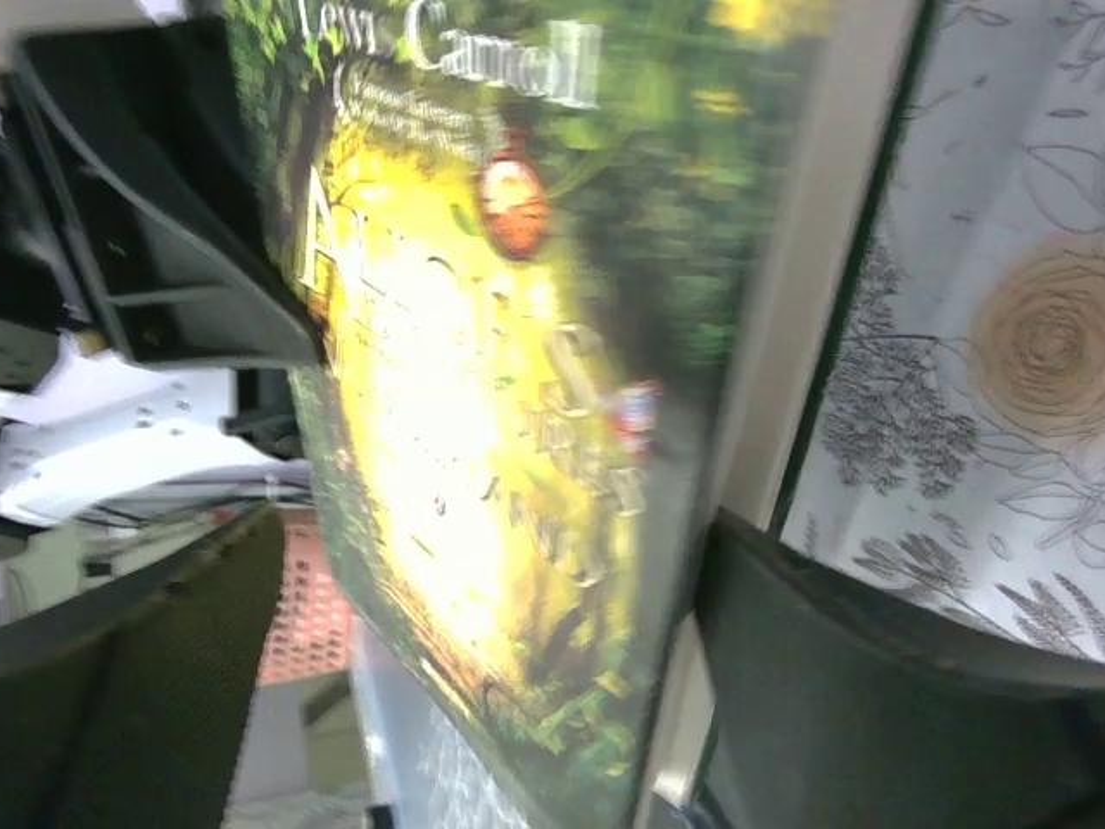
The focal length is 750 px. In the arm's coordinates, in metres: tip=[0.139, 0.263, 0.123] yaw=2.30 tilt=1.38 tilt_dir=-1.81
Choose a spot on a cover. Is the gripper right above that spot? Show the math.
Cover: pixel (494, 346)
Where the gripper would land: (927, 504)
Error right in the picture ~ 0.003 m
Error up in the picture ~ 0.033 m
Picture right, in the arm's axes = (cos(yaw), sin(yaw)) = (cos(2.30), sin(2.30)) = (-0.666, 0.746)
Picture up, in the arm's axes = (-sin(yaw), cos(yaw)) = (-0.746, -0.666)
Move = error right * picture right + error up * picture up = 0.003 * (-0.666, 0.746) + 0.033 * (-0.746, -0.666) = (-0.027, -0.020) m
Target = tip + move = (0.139, 0.263) + (-0.027, -0.020) = (0.112, 0.243) m
Distance to move = sqrt((-0.027)**2 + (-0.020)**2) = 0.034 m
Lined up (within 0.02 m)? 0.034 >= 0.02, so no
